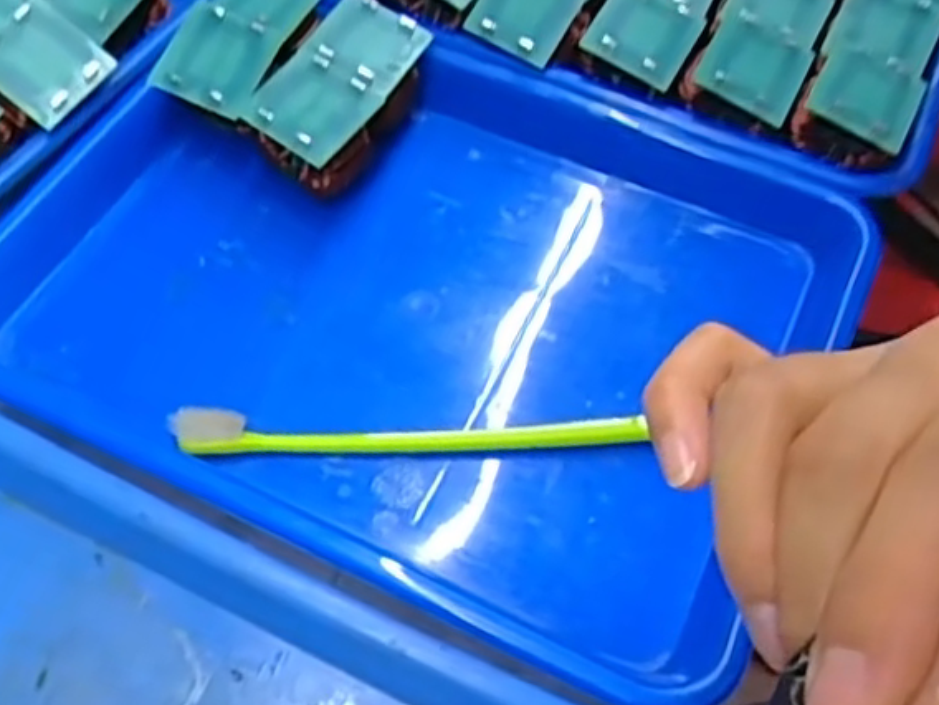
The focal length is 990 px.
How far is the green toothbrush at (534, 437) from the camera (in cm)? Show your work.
Edges: (170, 428), (648, 428)
Actual size parallel to the image plane ≈ 18.4 cm
Size in the image = 648 - 170 = 478 px
Distance = focal length × actual size / size in the image = 990 × 18.4 / 478 = 38.1 cm
